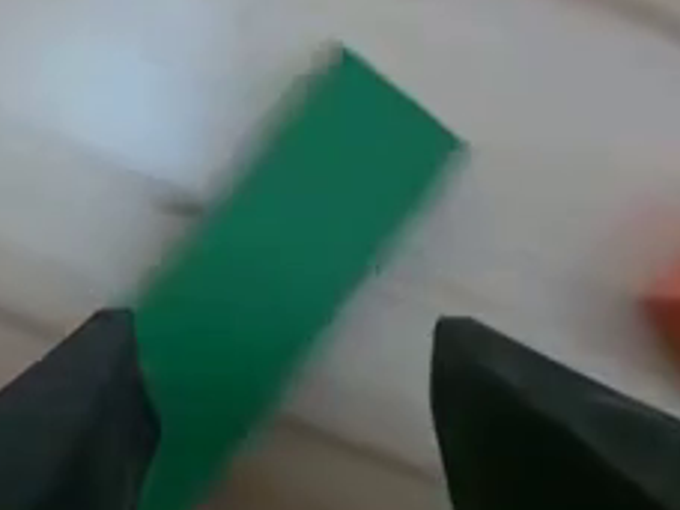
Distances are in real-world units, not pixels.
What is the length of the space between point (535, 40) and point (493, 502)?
0.086 metres

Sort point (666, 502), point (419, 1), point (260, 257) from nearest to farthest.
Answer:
point (666, 502) < point (260, 257) < point (419, 1)

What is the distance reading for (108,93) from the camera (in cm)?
14.2

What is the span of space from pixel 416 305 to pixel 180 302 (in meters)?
0.039

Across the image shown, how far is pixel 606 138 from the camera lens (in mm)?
157

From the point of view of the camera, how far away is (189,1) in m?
0.145

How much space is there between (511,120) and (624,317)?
35mm

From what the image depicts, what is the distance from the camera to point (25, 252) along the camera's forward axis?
138 mm

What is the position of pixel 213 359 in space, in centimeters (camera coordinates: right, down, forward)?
(-1.7, 1.4, 12.9)

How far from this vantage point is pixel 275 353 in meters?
0.131

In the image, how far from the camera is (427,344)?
0.150m

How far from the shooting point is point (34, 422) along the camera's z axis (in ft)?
0.247

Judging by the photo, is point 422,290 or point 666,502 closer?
point 666,502

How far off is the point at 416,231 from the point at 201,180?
0.110 feet

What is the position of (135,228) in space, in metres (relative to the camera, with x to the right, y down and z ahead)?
(-0.031, -0.004, 0.142)

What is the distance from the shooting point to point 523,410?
8.6cm

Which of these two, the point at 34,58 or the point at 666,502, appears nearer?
the point at 666,502

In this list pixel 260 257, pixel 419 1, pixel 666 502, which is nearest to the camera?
pixel 666 502

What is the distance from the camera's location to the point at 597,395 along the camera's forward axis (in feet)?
0.288

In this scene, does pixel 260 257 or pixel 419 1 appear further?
pixel 419 1

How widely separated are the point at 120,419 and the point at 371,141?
5.8cm

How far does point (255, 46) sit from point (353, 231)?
3.5 centimetres

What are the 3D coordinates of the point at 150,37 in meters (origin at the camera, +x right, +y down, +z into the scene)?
(-0.029, -0.033, 0.144)
